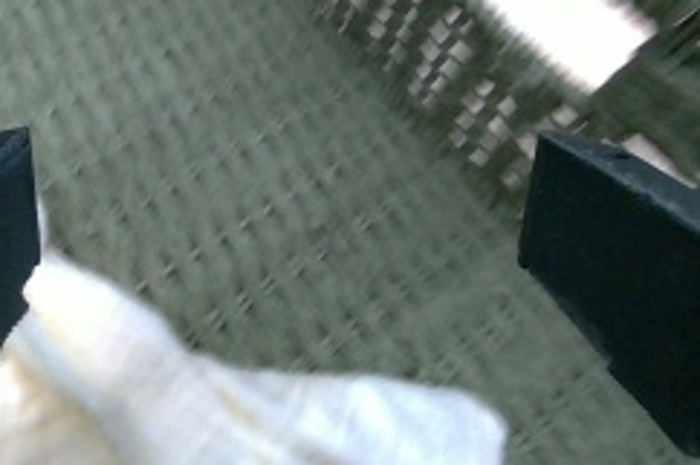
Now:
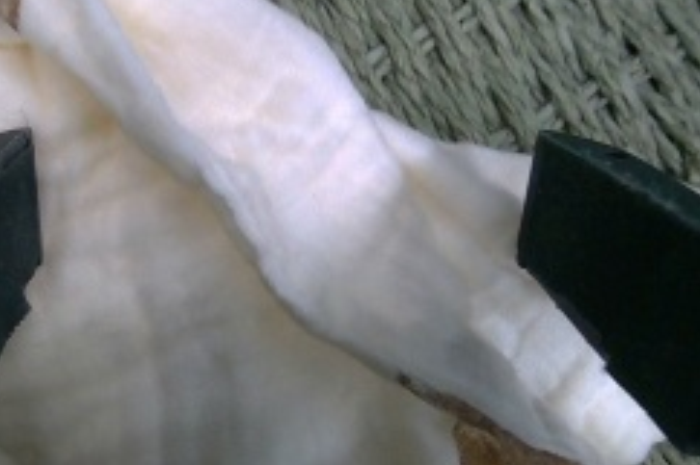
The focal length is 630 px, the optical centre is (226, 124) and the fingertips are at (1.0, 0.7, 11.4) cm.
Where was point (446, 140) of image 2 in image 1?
[261, 368]
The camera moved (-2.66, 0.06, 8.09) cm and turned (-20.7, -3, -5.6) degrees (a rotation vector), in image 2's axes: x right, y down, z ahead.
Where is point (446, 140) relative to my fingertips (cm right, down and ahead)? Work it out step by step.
Same point in image 1: (261, 368)
Lens distortion: small
Without the rotation = (261, 368) rotated by (20.7, 3, 5.6) degrees = (279, 133)
Shift in x = 279 − 446 = -167 px
Pixels from centre = 279 − 226 = 53 px
Depth = (focal length × move right − pixels from centre × move ahead) ÷ shift = (630 × (-2.66) − 53 × 8.09) ÷ (-167) = (-1675.8 − 428.77) ÷ (-167) = -2104.57 ÷ (-167) = 12.6 cm
Right of the camera = (x − centre x) × depth ÷ focal length = (446 − 226) × 12.6 ÷ 630 = 4.4 cm
Down from the camera = (y − centre y) × depth ÷ focal length = (140 − 124) × 12.6 ÷ 630 = 0.3 cm
Offset = (right, down, depth) − fingertips = (4.4, 0.3, 12.6) − (1.0, 0.7, 11.4) = (3.4, -0.4, 1.2) cm
If I closed now, would that point be between the fingertips? maybe
